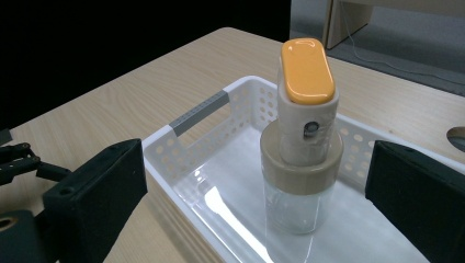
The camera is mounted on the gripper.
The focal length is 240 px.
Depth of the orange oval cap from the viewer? 0.129 metres
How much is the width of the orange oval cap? 0.026 metres
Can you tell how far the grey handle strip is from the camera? 0.263 metres
